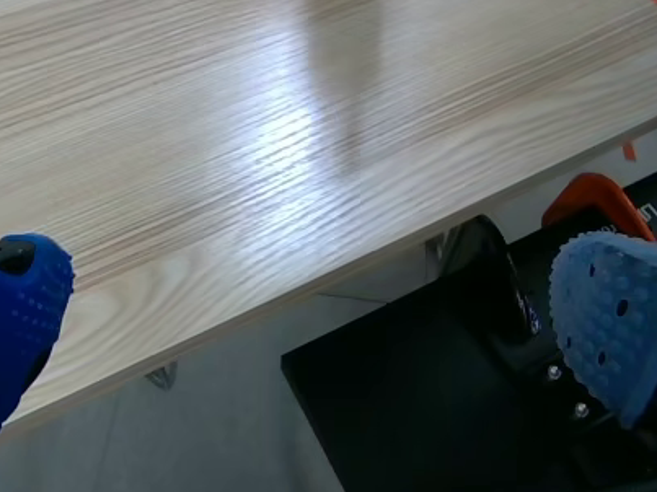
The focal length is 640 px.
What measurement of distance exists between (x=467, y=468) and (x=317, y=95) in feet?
0.961

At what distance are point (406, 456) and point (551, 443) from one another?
3.92 inches

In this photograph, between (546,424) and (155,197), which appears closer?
(155,197)

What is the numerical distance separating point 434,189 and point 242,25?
0.423 feet

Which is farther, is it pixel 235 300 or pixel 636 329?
pixel 235 300

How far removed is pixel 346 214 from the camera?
274 millimetres

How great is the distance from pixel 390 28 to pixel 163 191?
0.144m

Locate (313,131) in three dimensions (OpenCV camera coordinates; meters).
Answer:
(-0.007, -0.052, 0.292)

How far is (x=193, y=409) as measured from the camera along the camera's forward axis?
39.36 inches

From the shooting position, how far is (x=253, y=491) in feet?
3.129

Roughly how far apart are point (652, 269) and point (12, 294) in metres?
0.094

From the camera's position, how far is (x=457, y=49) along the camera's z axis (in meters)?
0.322

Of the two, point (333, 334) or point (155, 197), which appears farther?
point (333, 334)

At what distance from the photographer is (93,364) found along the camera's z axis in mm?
234

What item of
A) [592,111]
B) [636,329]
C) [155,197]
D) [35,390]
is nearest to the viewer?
[636,329]

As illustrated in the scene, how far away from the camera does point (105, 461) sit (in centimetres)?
94.8

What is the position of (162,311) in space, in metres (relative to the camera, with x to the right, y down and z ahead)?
(-0.065, 0.026, 0.246)

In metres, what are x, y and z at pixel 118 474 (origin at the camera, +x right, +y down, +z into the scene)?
(-0.318, 0.347, 0.943)

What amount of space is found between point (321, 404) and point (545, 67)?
0.283 meters

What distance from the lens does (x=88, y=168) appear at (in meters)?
0.273

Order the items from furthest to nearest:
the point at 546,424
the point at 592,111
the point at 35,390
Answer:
the point at 546,424 → the point at 592,111 → the point at 35,390

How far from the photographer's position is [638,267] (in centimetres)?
9.8

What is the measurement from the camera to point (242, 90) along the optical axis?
0.982 feet
